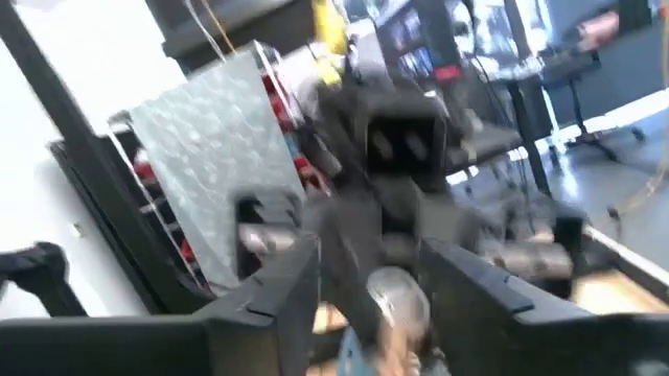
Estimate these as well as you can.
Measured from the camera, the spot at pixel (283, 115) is 220 cm away.
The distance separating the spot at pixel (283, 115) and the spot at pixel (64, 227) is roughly 178 cm.
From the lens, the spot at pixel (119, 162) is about 238 cm away.
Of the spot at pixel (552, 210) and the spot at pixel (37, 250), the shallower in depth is the spot at pixel (552, 210).
